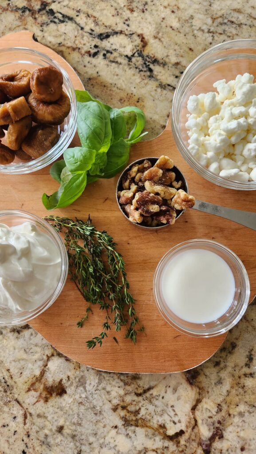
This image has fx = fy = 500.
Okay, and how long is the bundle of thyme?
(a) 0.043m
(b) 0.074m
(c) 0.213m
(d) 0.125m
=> d
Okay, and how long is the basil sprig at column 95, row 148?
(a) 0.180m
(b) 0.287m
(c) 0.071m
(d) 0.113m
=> d
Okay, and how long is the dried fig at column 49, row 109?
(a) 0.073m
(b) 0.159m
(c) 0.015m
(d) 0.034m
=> d
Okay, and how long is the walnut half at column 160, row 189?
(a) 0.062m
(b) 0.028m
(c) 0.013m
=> b
